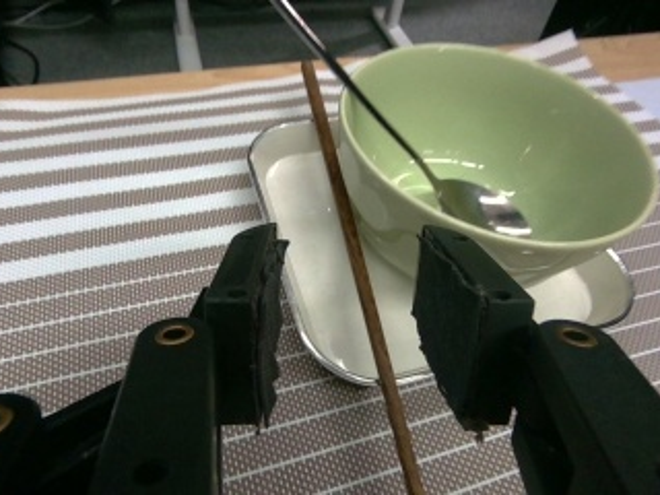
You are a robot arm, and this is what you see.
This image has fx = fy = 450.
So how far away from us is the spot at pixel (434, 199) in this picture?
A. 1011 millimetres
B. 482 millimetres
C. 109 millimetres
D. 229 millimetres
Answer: D
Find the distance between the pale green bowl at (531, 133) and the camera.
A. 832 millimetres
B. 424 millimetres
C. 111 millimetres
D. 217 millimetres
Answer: D
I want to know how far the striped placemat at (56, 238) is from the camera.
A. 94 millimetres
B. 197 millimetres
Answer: B
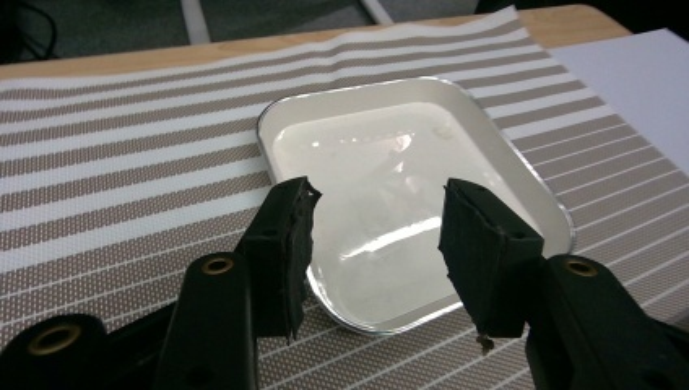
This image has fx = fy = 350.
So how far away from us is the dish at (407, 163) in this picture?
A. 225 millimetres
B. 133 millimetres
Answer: A
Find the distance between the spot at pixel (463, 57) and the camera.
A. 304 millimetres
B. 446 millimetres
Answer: A
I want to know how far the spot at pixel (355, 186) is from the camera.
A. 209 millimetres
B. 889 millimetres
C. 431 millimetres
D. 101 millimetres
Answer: A
